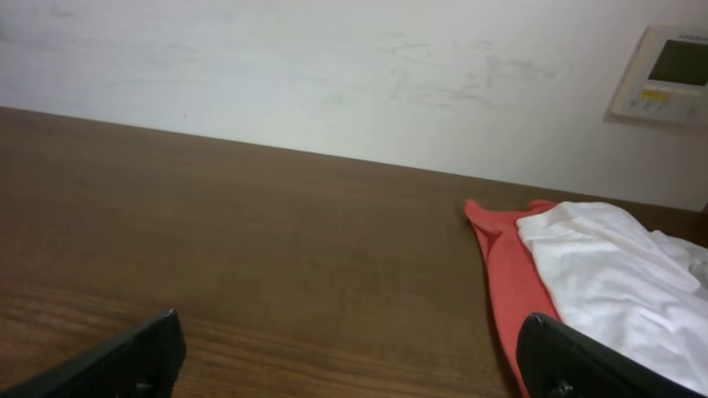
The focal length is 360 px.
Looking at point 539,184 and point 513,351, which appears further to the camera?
point 539,184

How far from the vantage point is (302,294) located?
33.7cm

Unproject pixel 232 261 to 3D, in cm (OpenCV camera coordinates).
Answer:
(-12.1, 6.5, 36.7)

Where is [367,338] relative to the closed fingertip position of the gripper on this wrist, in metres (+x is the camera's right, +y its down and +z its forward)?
(0.014, 0.083, 0.205)

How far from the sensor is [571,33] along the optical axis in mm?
503

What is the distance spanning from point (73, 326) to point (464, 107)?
1.805ft

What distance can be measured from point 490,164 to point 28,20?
2.598 ft

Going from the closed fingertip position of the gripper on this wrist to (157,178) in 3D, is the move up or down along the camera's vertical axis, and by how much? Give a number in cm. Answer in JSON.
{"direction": "up", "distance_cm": 6.2}

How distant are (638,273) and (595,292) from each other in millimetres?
68

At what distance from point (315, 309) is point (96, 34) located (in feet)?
1.912

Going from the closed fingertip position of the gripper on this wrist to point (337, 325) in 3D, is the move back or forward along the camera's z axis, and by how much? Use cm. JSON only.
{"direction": "forward", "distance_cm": 21.5}

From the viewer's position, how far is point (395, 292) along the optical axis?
354 mm

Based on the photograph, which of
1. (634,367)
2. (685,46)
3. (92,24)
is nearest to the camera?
(634,367)

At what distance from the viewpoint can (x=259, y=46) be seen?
1.838 feet

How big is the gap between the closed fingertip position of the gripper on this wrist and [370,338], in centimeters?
22.3

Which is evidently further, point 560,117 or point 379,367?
point 560,117

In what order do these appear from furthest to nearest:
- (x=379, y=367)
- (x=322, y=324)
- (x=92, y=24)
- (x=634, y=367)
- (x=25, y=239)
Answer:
(x=92, y=24) → (x=25, y=239) → (x=322, y=324) → (x=379, y=367) → (x=634, y=367)

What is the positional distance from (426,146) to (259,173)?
10.93 inches

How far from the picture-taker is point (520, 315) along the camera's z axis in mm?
340

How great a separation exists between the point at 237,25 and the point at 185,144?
210 mm

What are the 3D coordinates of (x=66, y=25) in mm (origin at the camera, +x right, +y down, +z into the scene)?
(-457, -277, 573)

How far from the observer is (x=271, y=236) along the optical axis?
16.24 inches

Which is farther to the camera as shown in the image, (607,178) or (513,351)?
(607,178)

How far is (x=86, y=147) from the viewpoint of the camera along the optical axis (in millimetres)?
554

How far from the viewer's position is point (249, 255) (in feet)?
1.237

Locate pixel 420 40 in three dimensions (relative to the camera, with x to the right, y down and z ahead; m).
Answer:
(0.104, -0.234, 0.532)

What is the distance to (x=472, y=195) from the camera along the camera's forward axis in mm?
562
